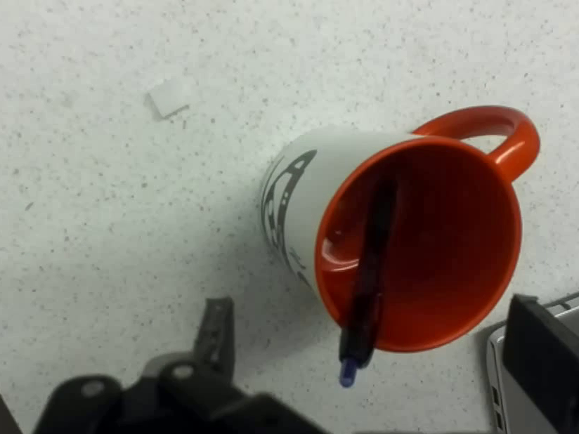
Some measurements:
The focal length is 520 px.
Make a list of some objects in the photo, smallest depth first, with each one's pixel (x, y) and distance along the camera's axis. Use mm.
1. black pen: [358, 337]; 176 mm
2. white and red mug: [454, 241]; 227 mm
3. small white square: [171, 95]; 246 mm

